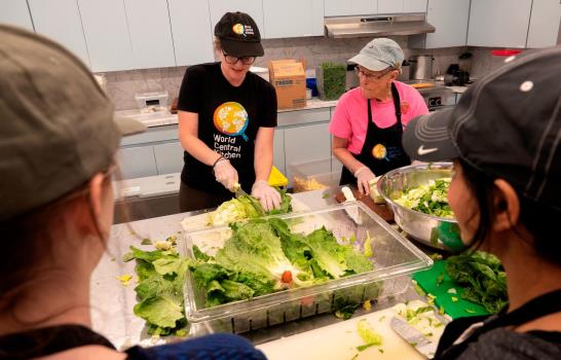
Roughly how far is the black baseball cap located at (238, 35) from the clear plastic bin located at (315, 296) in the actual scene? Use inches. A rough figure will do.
43
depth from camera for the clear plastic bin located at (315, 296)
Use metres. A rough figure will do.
1.40
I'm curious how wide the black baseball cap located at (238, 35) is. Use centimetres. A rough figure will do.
16
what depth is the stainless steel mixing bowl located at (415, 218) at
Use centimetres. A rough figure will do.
163
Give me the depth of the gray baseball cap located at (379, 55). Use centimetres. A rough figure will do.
223
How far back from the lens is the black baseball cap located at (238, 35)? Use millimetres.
2028
